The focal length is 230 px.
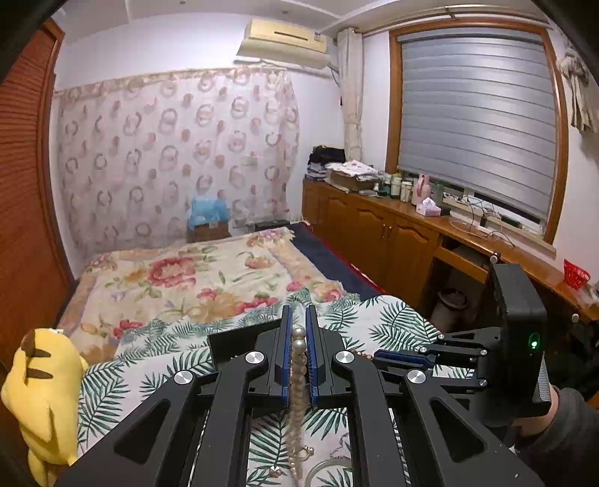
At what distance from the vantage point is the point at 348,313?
44.8 cm

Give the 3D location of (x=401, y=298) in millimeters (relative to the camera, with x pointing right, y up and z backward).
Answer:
(717, -303, -1482)

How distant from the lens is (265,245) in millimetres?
1360

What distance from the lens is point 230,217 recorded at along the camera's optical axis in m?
2.074

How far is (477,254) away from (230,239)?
1.504m

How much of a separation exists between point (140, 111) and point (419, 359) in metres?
2.184

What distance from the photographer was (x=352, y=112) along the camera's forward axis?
1.847 metres

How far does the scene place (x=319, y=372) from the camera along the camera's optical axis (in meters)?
0.073

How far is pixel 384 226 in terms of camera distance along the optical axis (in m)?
1.510

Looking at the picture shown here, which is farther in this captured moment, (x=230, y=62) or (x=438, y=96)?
(x=230, y=62)

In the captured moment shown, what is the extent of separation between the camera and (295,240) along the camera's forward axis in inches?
56.53

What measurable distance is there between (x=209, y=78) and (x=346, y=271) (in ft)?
6.240

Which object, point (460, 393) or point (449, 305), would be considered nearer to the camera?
point (460, 393)

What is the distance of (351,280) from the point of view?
3.517 ft

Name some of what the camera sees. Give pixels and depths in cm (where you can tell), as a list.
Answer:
- yellow plush toy [41, 390]
- box [240, 339]: 33.1 cm
- pale bangle [330, 474]
- white pearl necklace [298, 360]

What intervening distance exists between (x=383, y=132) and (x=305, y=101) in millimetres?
822

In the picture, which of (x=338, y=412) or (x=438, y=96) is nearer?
(x=338, y=412)

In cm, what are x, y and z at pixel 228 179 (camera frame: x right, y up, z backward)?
(-63.7, 68.5, -194.1)
